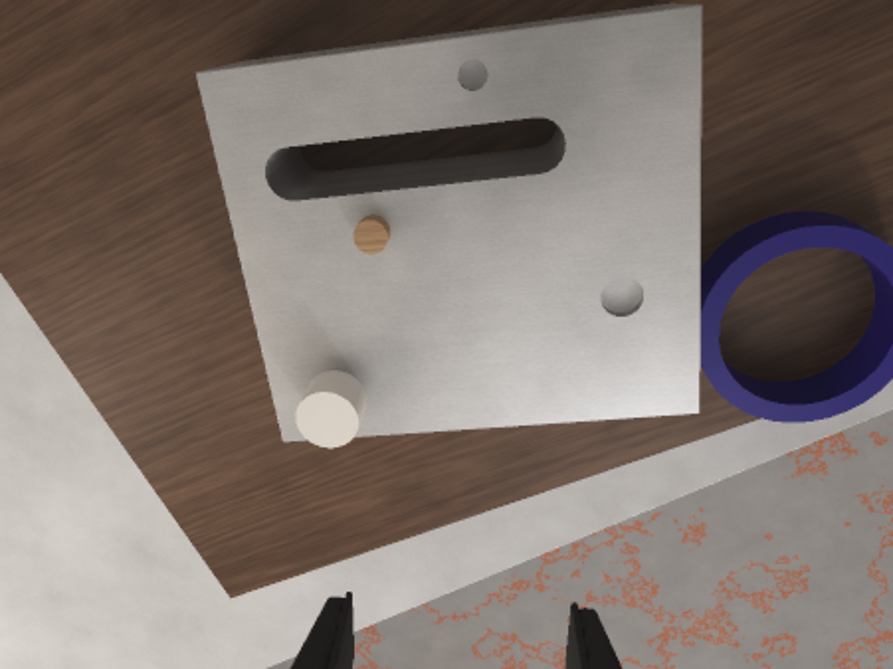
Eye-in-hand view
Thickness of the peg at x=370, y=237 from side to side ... 0.5 inches
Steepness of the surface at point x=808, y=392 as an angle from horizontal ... 89°
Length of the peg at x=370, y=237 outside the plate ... 0.3 inches
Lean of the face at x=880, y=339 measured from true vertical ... 0°
